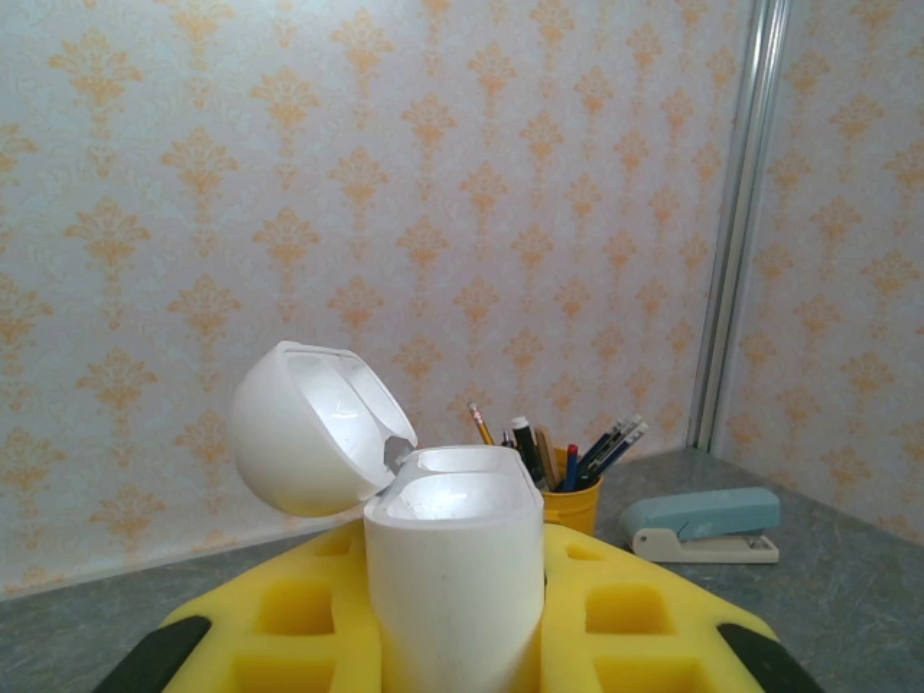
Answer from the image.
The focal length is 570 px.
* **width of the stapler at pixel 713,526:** 6.6 centimeters.
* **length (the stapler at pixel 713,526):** 15.0 centimeters.
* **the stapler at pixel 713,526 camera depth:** 54.2 centimeters.
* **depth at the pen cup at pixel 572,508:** 42.9 centimeters.
